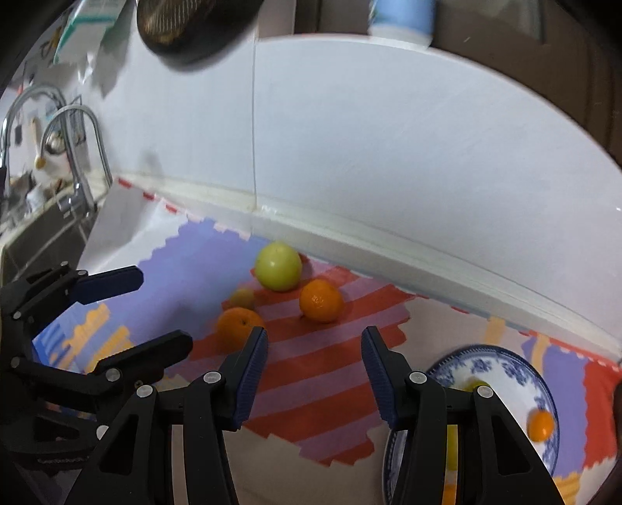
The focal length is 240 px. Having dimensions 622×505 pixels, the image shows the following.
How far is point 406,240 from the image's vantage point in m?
0.232

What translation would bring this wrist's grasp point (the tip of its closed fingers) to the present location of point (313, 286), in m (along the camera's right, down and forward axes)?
(-0.002, -0.020, 0.082)

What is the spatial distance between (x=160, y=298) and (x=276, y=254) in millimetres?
141

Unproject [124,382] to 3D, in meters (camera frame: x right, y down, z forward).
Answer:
(-0.080, 0.048, 0.068)

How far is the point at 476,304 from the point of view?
0.217 m

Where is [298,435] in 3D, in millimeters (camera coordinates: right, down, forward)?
(-12, 124, 145)

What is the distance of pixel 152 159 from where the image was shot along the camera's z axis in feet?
1.009

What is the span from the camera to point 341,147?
0.199 metres

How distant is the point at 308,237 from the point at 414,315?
0.142 meters

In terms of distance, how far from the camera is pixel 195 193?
1.008 feet

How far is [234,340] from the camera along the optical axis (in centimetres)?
17.2

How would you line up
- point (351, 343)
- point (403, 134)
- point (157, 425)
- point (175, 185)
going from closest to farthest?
point (157, 425), point (403, 134), point (351, 343), point (175, 185)

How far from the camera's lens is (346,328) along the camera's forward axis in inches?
8.62

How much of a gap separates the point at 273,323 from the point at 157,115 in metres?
0.342

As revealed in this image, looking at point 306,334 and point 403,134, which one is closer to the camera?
point 403,134

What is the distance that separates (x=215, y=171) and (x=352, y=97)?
7.78 inches

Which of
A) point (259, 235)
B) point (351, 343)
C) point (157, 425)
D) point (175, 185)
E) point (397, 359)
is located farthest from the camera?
point (175, 185)

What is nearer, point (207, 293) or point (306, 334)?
point (306, 334)

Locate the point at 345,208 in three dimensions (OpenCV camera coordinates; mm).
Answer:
(31, -61, 240)

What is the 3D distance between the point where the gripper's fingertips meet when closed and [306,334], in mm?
86

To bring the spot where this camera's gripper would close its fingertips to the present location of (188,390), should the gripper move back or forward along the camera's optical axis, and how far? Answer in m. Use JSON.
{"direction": "back", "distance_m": 0.063}

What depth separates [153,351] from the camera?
88mm

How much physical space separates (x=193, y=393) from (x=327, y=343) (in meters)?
0.153

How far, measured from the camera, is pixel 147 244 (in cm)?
28.6

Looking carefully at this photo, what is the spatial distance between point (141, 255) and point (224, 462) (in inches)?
12.56

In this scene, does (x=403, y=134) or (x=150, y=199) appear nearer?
(x=403, y=134)

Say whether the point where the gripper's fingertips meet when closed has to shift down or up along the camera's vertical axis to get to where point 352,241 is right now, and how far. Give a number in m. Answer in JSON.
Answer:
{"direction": "up", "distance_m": 0.064}
